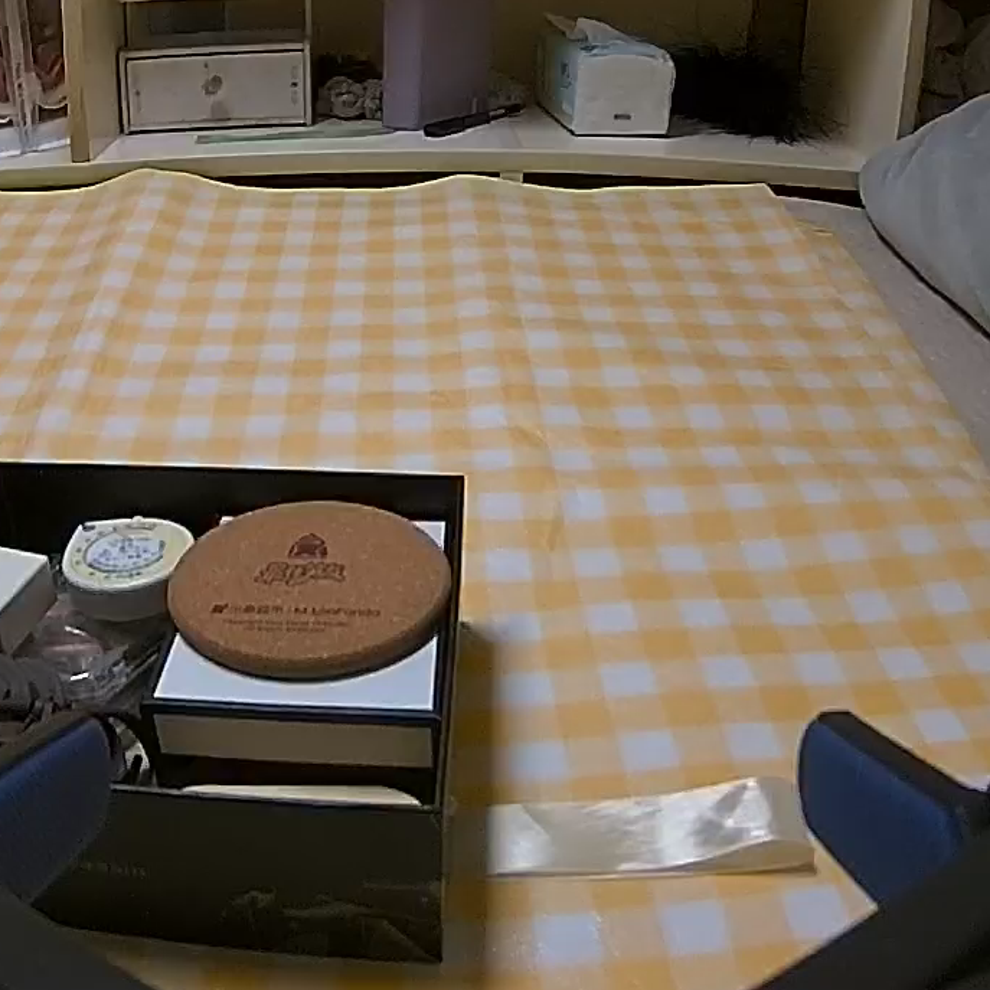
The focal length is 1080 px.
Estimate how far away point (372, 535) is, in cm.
39.1
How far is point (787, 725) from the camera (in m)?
0.38
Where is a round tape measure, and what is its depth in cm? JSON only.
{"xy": [127, 555], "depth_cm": 39.0}
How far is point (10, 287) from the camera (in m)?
0.68
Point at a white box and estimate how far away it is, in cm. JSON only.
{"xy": [297, 696], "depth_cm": 32.5}
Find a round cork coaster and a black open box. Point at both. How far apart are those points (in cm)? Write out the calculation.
Round cork coaster: at (311, 591), depth ≈ 36.1 cm
Black open box: at (268, 876), depth ≈ 27.6 cm
Gap across the image ≈ 6.9 cm
Depth gap = 36.1 − 27.6 = 8.5 cm
Straight-line distance = √(gap across the image² + depth gap²) = √(6.9² + 8.5²) = 10.9 cm
